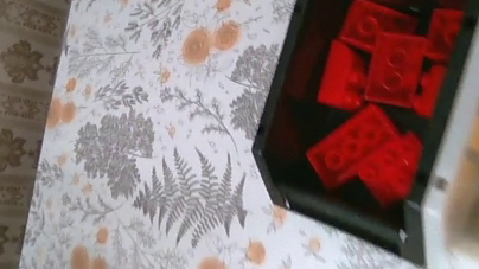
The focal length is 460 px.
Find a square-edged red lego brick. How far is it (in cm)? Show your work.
Pixel: (369, 18)
Endpoints: (371, 49), (386, 7)
Size in the image = sqrt((386 - 371)^2 + (49 - 7)^2) = 45 px
Actual size ≈ 3.2 cm
Distance from the camera = focal length * actual size / size in the image = 460 * 3.2 / 45 = 32.7 cm
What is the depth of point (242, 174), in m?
0.432
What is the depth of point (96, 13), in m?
0.638
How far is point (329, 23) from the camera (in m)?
0.345
